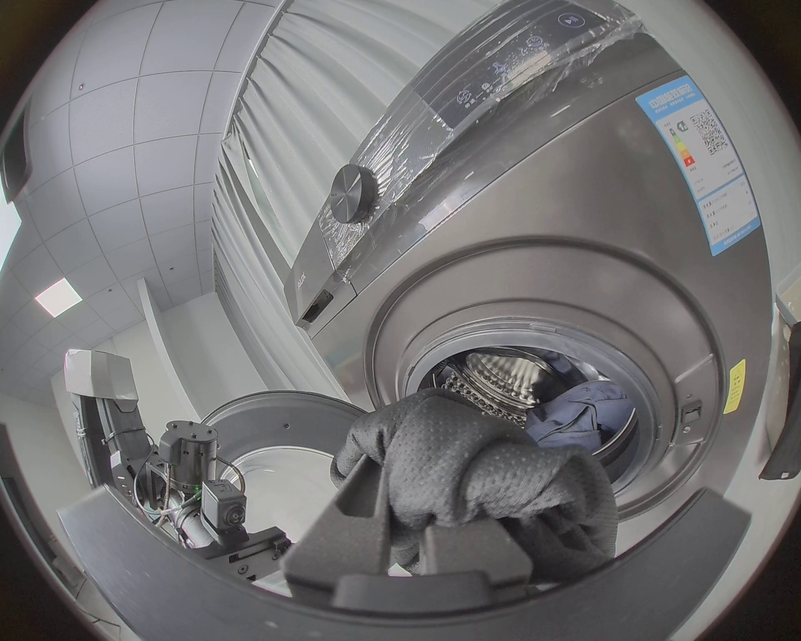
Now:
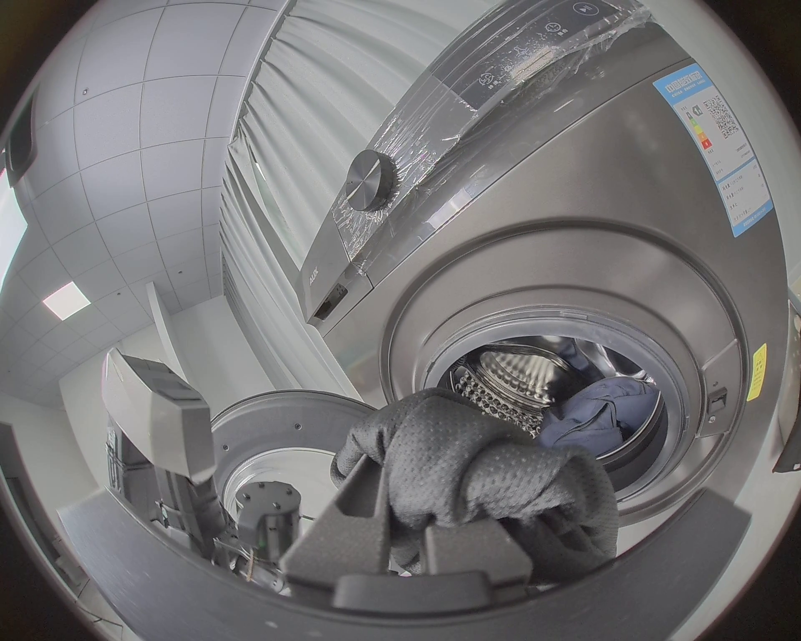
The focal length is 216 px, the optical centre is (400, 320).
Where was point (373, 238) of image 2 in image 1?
[356, 249]
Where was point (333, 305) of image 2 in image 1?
[320, 309]
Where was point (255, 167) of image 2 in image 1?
[248, 165]
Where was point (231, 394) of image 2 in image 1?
[223, 394]
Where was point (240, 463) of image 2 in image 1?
[231, 461]
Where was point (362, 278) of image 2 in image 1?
[346, 285]
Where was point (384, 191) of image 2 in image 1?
[365, 204]
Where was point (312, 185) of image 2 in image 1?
[305, 184]
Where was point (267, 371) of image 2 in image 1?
[260, 371]
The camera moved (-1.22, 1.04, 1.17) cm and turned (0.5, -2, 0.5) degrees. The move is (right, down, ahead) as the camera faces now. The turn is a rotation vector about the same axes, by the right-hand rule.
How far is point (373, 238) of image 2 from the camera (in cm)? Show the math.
Match in image 1: (356, 249)
Lens distortion: small
Without the rotation = (356, 249) rotated by (-0.5, 2, -0.5) degrees = (363, 252)
Parallax in y = 252 - 238 = 14 px
Pixels from centre = 252 - 320 = -68 px
Depth = (focal length × move down - pixels from centre × move ahead) / parallax = (216 × 1.04 - (-68) × 1.17) / 14 = (224.64 - (-79.56)) / 14 = 304.2 / 14 = 21.7 cm
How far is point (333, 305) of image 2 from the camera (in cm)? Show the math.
Match in image 1: (320, 309)
Lens distortion: small
Without the rotation = (320, 309) rotated by (-0.5, 2, -0.5) degrees = (328, 312)
Parallax in y = 312 - 305 = 7 px, too small to triangulate
Estimated depth ≈ 32.9 cm
